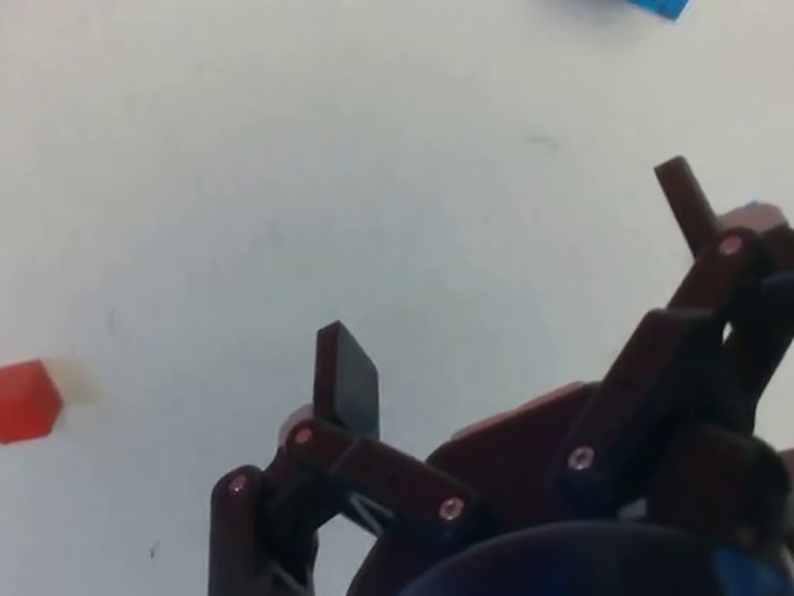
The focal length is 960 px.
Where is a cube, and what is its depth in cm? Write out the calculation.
Location: (18, 403)
Edges: (0, 367), (38, 436)
Span in pixels = sqrt((38 - 0)^2 + (436 - 367)^2) = 79 px
Physical span: about 4.2 cm
Distance = focal length * physical span / span in pixels = 960 * 4.2 / 79 = 51.0 cm
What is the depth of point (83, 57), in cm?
41.0
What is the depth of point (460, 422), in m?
0.542
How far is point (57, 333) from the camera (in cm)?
49.6
